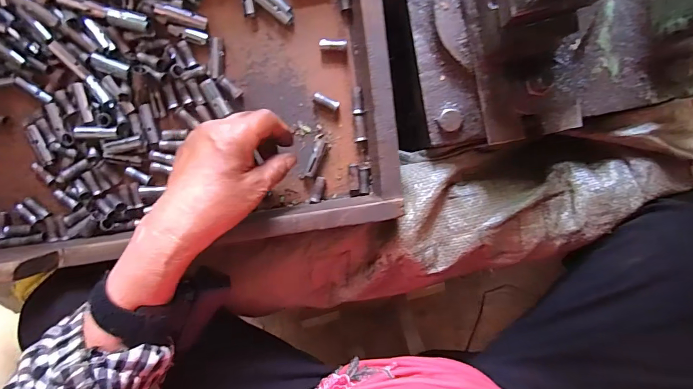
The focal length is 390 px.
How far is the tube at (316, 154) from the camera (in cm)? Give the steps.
Edge pixels: (323, 135), (308, 178)
Actual size ≈ 4.4 cm
Size in the image = sqrt((323 - 308)^2 + (178 - 135)^2) = 46 px
Distance = focal length * actual size / size in the image = 390 * 4.4 / 46 = 37.3 cm
